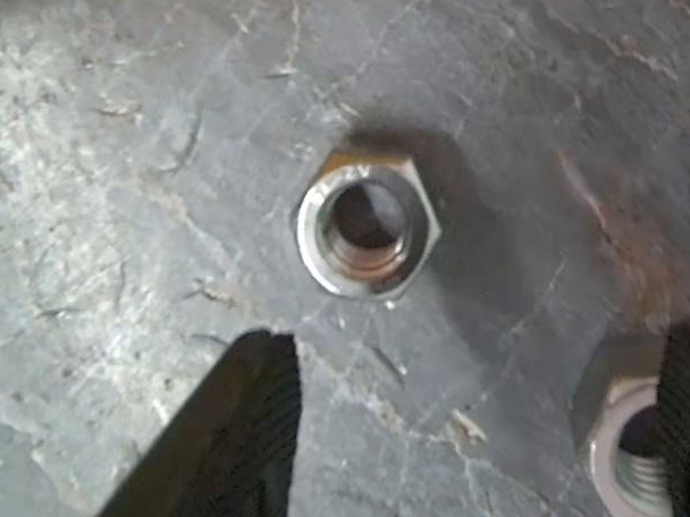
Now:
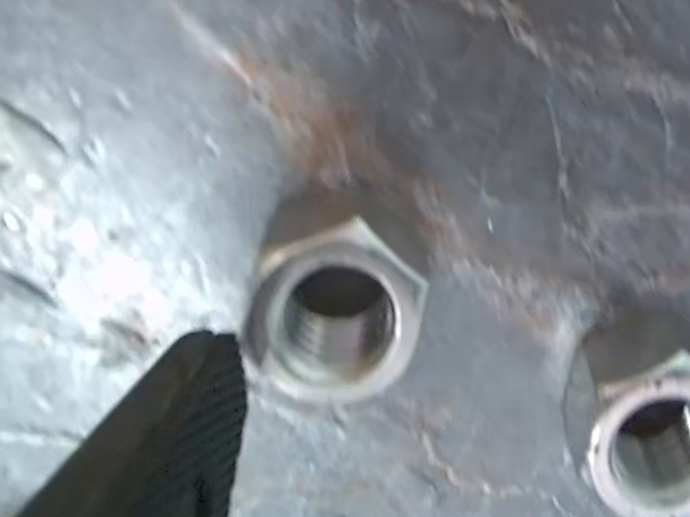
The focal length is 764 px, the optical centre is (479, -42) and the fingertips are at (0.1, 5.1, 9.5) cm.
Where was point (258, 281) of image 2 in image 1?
[591, 404]
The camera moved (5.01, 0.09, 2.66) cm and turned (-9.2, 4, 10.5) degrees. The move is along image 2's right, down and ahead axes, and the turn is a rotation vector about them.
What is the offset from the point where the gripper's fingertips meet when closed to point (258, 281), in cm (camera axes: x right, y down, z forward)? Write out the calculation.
Match in image 1: (591, 404)
Lens distortion: small
With the camera's turn undone = (591, 404) rotated by (9.2, -4, -10.5) degrees = (593, 229)
Shift in x = 593 - 258 = 335 px
Pixels from centre = 593 - 479 = 114 px
Depth = (focal length * move right - pixels from centre * move ahead) / shift = (764 * 5.01 - 114 * 2.66) / 335 = (3827.64 - 303.24) / 335 = 3524.4 / 335 = 10.5 cm
Right of the camera ~ -3.0 cm
Down from the camera ~ 4.2 cm
From the fingertips = (right, down, depth) - fingertips = (-3.0, 4.2, 10.5) - (0.1, 5.1, 9.5) = (-3.1, -0.9, 1.0) cm
Between the fingers? maybe
